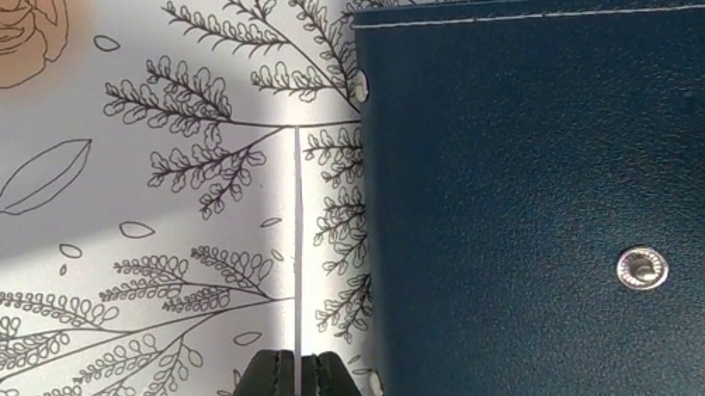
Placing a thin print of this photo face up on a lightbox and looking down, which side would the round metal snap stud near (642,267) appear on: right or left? right
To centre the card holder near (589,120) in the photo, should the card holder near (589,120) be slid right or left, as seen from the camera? left
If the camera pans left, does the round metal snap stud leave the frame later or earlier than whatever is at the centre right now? earlier
